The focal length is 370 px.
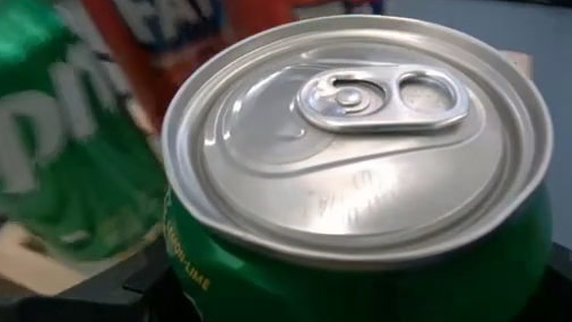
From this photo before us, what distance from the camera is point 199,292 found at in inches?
2.52

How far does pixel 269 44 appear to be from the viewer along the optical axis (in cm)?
8.6

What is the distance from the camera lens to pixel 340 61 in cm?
8.2

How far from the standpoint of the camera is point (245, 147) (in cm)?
6.8

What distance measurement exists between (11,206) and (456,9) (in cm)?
73.1

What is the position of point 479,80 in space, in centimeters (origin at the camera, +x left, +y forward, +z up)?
(-4.1, 7.3, 1.7)

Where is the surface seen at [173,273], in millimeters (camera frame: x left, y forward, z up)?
(21, 70, -21)

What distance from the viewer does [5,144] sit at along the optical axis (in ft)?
0.415

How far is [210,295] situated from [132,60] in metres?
0.157

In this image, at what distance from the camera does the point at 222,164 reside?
66 millimetres

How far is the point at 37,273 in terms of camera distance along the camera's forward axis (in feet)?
0.602

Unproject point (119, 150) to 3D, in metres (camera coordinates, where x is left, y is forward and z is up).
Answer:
(0.069, 0.158, 0.004)

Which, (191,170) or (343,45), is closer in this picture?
(191,170)

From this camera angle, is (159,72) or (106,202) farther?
(159,72)

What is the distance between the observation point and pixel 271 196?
6.1 centimetres

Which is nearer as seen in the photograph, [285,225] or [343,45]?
[285,225]

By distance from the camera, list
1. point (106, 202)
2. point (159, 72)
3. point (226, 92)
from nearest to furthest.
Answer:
point (226, 92)
point (106, 202)
point (159, 72)

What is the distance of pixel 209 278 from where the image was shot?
0.062 meters

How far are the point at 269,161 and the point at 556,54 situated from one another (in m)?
0.652

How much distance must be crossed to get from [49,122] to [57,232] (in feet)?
0.184

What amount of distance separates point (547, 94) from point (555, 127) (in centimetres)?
6.6

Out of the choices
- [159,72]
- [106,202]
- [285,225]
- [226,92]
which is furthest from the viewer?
[159,72]

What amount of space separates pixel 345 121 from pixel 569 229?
40.2cm
